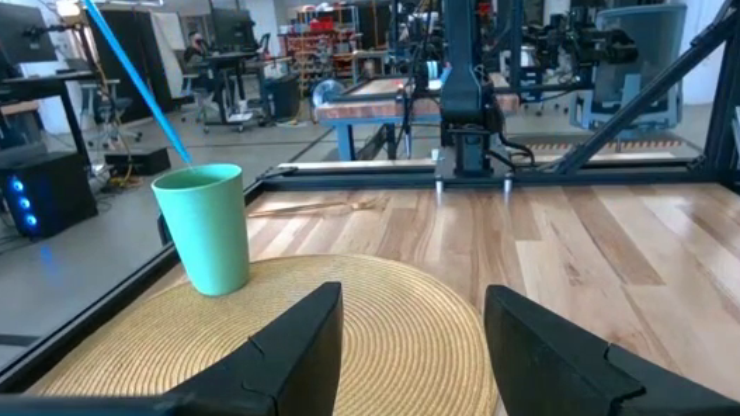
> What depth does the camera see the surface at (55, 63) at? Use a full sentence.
In camera coordinates, the surface at (55, 63) has a depth of 143.0 in.
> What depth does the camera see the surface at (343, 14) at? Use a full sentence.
In camera coordinates, the surface at (343, 14) has a depth of 193.0 in.
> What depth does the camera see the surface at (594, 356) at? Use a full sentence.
In camera coordinates, the surface at (594, 356) has a depth of 2.7 in.
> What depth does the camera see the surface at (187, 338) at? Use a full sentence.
In camera coordinates, the surface at (187, 338) has a depth of 16.0 in.
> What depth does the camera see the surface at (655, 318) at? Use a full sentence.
In camera coordinates, the surface at (655, 318) has a depth of 14.9 in.
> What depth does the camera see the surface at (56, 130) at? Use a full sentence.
In camera coordinates, the surface at (56, 130) has a depth of 141.2 in.
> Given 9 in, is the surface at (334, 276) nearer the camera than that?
nope
